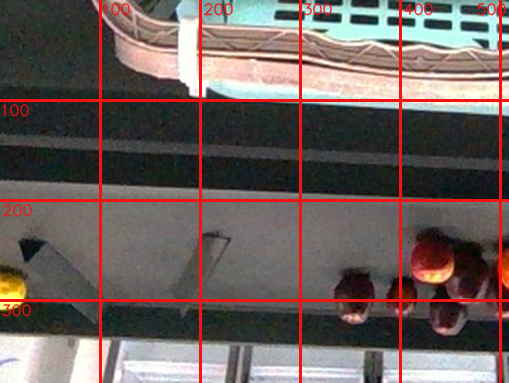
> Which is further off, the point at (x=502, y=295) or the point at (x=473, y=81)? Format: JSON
{"estimate": "point at (x=502, y=295)"}
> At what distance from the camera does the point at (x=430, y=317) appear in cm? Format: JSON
{"estimate_cm": 141.8}
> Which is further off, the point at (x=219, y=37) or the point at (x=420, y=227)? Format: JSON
{"estimate": "point at (x=420, y=227)"}
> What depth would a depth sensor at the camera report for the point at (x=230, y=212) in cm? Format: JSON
{"estimate_cm": 119.9}
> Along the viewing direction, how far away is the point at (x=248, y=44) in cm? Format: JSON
{"estimate_cm": 30.9}
